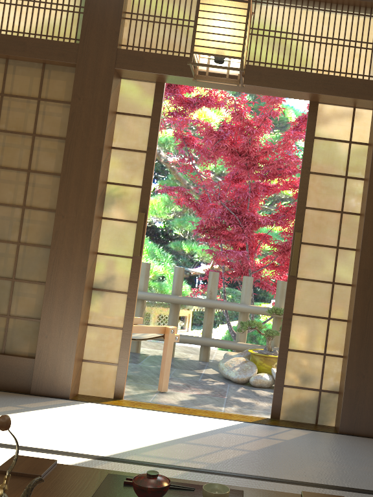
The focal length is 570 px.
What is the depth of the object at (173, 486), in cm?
162.8
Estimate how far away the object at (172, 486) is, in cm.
164.6
